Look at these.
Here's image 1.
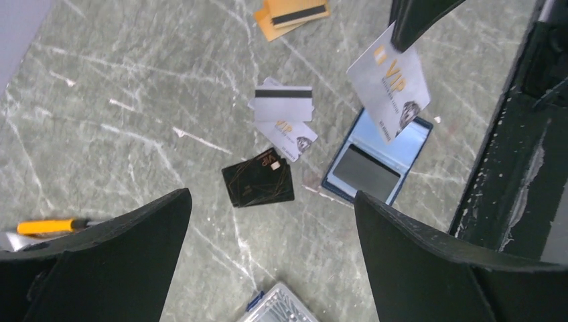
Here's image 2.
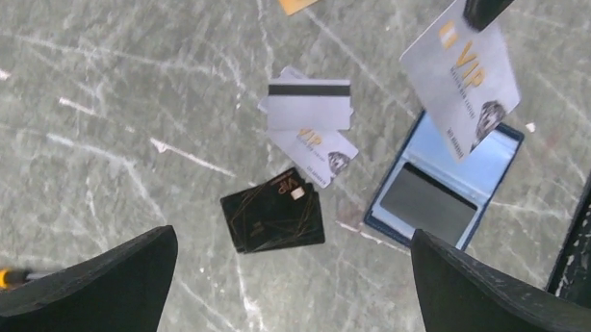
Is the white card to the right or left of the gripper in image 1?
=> right
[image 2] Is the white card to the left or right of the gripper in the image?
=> right
